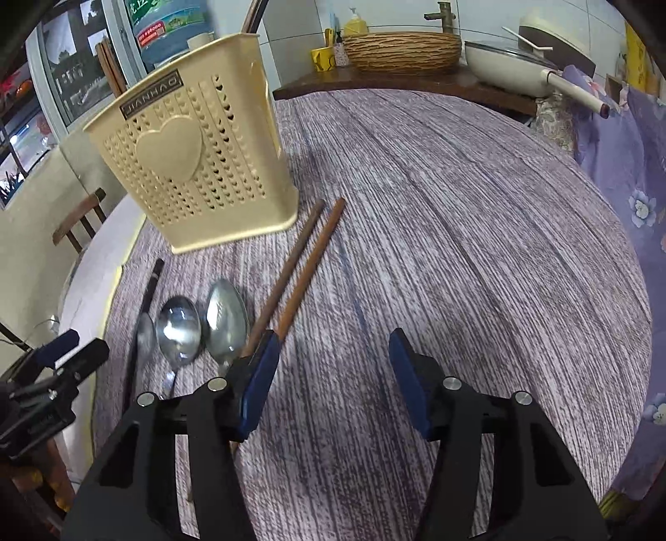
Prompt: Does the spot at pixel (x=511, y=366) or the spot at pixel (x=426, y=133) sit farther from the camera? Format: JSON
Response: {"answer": "spot at pixel (x=426, y=133)"}

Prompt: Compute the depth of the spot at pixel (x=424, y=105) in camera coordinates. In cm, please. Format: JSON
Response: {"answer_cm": 36.0}

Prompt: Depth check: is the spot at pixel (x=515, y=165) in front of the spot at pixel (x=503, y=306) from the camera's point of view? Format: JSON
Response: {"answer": false}

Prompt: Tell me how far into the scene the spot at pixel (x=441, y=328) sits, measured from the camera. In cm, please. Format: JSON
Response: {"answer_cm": 13.4}

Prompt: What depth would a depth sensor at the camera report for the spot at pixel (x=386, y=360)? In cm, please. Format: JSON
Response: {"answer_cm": 13.0}

